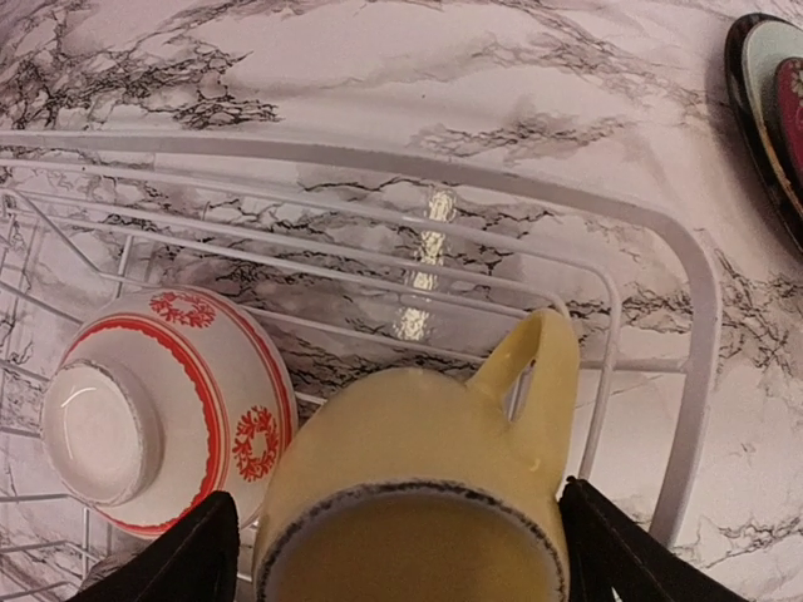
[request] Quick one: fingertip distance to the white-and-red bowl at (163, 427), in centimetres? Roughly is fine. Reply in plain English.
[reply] Right now, the white-and-red bowl at (163, 427) is 8 centimetres from the gripper tips.
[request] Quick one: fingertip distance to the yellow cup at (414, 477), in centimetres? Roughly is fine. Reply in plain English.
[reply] Right now, the yellow cup at (414, 477) is 4 centimetres from the gripper tips.
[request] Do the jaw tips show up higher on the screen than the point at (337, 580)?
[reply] Yes.
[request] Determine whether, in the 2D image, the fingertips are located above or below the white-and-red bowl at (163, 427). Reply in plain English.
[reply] The fingertips appear below the white-and-red bowl at (163, 427) in the 2D image.
